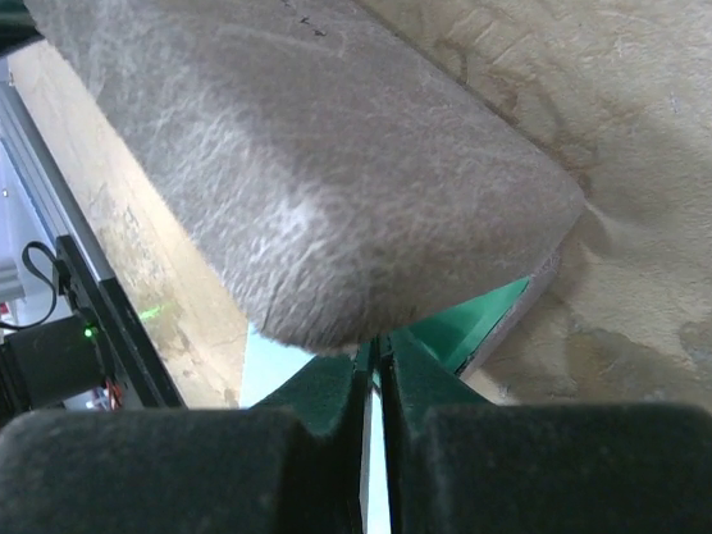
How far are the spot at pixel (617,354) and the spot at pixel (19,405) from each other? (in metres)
around 0.404 metres
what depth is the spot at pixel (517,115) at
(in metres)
around 0.112 metres
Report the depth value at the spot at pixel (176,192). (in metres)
around 0.059 metres
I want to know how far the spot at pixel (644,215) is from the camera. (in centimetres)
around 9.7 centimetres
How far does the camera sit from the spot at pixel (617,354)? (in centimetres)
around 10.9 centimetres
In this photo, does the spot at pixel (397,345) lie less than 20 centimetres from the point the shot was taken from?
yep
